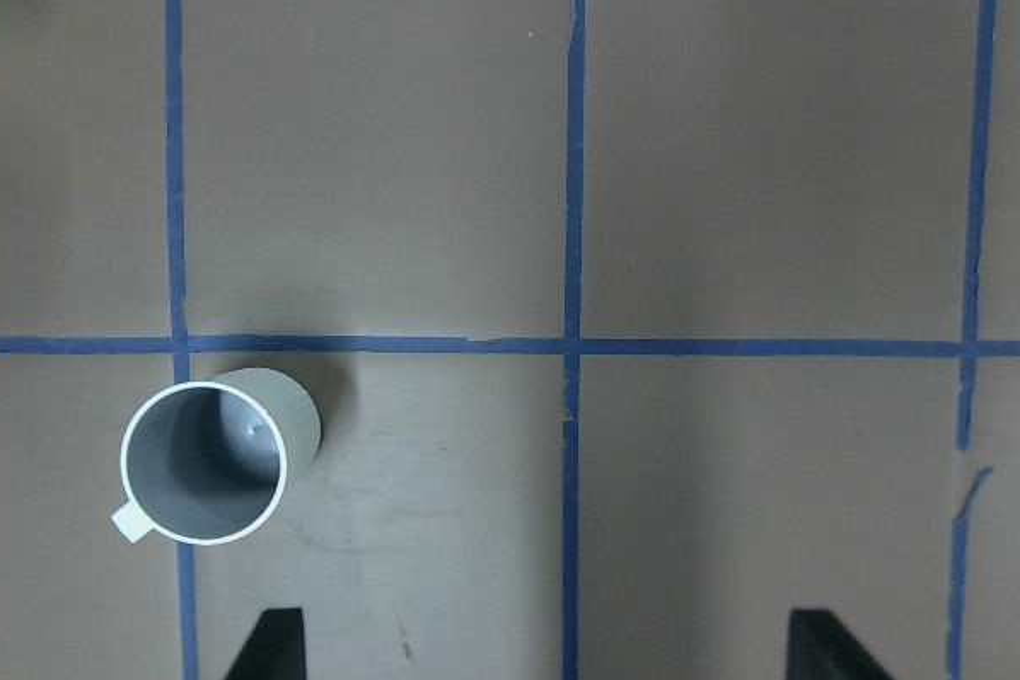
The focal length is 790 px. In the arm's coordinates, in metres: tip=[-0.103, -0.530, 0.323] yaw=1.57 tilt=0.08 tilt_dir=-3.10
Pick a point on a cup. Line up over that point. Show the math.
Cup: at (214, 450)
Spot straight below the gripper: (505, 421)
Error right in the image ≈ -0.182 m
Error up in the image ≈ -0.015 m
Image right, in the arm's axes = (cos(yaw), sin(yaw)) = (cos(1.57), sin(1.57)) = (0.001, 1.000)
Image up, in the arm's axes = (-sin(yaw), cos(yaw)) = (-1.000, 0.001)
Move = error right * image right + error up * image up = -0.182 * (0.001, 1.000) + (-0.015) * (-1.000, 0.001) = (0.015, -0.182) m
Goal = tip + move = (-0.103, -0.530) + (0.015, -0.182) = (-0.088, -0.712) m
Length of the move = sqrt(0.015^2 + (-0.182)^2) = 0.183 m
Lined up before the move (within 0.02 m)? 0.183 >= 0.02, so no
